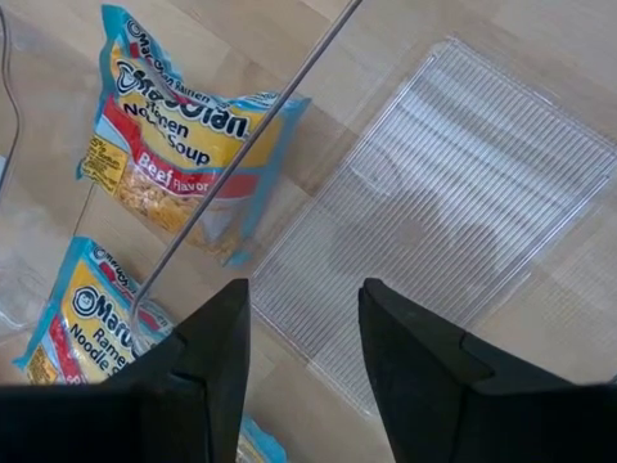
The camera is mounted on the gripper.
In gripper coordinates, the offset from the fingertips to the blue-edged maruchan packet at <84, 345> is 5.4 inches to the left, 4.5 inches down and 5.5 inches forward.
